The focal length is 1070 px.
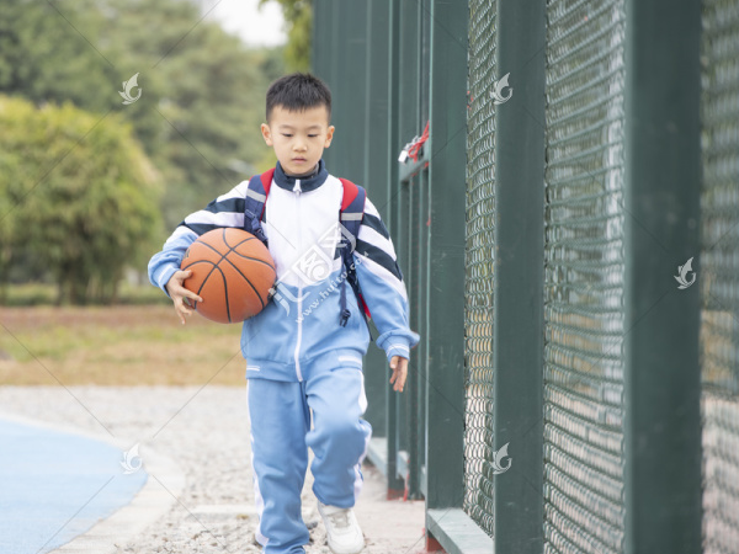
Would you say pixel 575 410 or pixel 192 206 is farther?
pixel 192 206

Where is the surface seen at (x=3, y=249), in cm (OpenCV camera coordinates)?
(-834, -63, 2409)

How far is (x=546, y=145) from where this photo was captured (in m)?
2.82

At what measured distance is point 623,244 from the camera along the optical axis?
6.48 ft

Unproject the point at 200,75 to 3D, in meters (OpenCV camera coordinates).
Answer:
(-7.84, -9.32, 49.39)

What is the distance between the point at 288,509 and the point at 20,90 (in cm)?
4189

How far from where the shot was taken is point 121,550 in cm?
426

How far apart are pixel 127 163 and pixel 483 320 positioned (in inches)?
918

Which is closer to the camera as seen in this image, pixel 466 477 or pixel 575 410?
pixel 575 410

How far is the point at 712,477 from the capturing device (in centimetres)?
212

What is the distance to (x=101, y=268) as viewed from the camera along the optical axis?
2641cm

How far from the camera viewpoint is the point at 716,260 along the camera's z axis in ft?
6.39

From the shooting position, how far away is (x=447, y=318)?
3.92 m

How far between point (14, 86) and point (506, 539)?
4311 cm

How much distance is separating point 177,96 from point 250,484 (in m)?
45.0

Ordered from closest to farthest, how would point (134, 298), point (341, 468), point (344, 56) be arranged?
point (341, 468), point (344, 56), point (134, 298)

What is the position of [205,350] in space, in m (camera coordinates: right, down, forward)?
(-2.67, 1.19, 17.38)

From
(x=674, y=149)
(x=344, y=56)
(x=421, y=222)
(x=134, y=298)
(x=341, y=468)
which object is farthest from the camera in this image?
(x=134, y=298)

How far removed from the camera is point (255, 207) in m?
3.83

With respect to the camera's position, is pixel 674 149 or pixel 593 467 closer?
pixel 674 149

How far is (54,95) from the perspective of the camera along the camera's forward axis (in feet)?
140

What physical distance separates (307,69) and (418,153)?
30.9 feet

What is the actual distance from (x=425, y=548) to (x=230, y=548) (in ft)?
2.67
